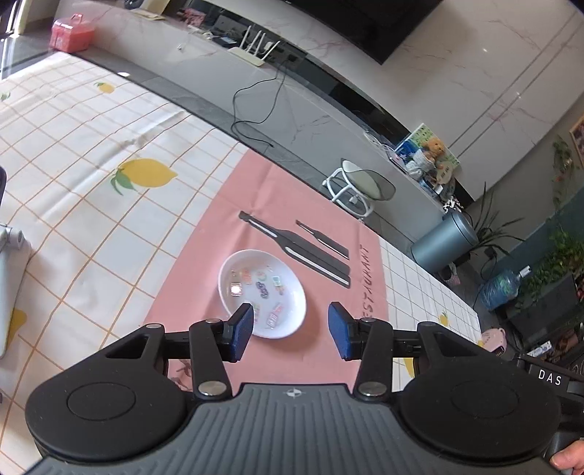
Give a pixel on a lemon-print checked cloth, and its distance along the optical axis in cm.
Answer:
(91, 175), 22.4 cm

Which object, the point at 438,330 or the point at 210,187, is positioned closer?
the point at 438,330

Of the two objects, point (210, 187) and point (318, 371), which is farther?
point (210, 187)

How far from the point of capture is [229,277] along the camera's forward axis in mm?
255

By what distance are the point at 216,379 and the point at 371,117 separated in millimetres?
1673

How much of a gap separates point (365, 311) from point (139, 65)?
165.6 cm

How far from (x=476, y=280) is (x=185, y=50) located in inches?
108.34

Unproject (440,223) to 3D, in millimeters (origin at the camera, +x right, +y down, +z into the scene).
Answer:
(893, -127, 1474)

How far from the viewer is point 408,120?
138.7cm

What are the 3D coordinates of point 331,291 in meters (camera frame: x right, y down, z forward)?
(0.049, 0.058, 0.335)

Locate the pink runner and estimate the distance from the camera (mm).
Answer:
(321, 351), 270 mm

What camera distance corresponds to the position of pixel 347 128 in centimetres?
127.0

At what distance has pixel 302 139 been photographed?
4.398 ft

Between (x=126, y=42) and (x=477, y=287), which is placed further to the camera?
(x=477, y=287)

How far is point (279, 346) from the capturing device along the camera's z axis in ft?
0.809

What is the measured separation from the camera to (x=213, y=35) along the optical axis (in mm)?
1112

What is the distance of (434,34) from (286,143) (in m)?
1.075

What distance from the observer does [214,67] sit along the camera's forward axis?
1.132m

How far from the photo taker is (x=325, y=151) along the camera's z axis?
1.366 meters
